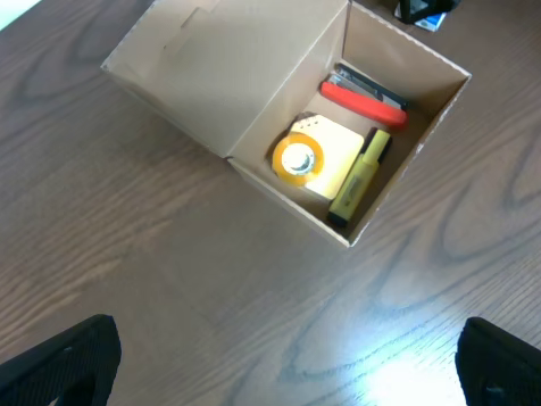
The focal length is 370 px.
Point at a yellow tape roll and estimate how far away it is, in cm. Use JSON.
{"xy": [298, 158], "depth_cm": 40.2}
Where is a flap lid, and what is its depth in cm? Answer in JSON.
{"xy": [209, 52], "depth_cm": 35.5}
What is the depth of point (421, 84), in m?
0.383
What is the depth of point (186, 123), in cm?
34.4
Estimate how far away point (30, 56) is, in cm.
47.6
